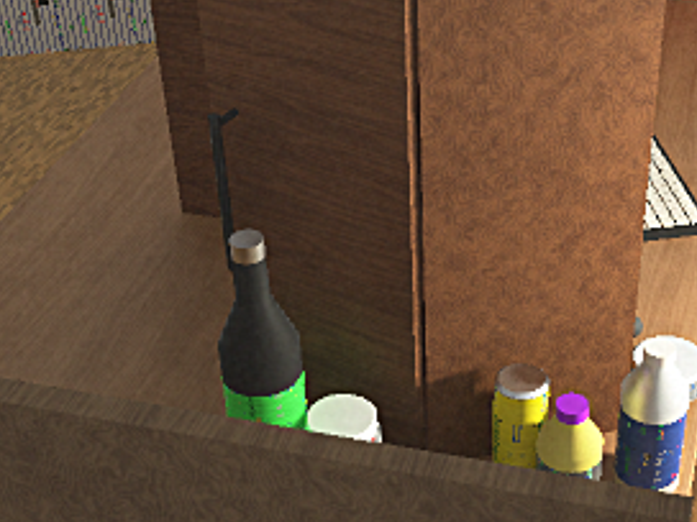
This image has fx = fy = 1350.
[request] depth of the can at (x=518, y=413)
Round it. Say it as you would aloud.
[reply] One hundred twenty-seven centimetres.
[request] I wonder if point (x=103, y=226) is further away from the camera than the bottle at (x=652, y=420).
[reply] Yes.
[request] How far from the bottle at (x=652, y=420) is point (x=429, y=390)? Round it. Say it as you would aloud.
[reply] Twenty-two centimetres.
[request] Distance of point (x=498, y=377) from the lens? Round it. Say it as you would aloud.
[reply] One hundred twenty-eight centimetres.
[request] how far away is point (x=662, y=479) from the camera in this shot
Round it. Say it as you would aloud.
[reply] One hundred thirty centimetres.
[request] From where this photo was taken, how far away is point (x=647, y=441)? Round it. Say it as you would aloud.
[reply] One hundred twenty-seven centimetres.
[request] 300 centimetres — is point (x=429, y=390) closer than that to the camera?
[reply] Yes.
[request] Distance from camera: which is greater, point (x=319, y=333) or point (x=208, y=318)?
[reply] Point (x=208, y=318).
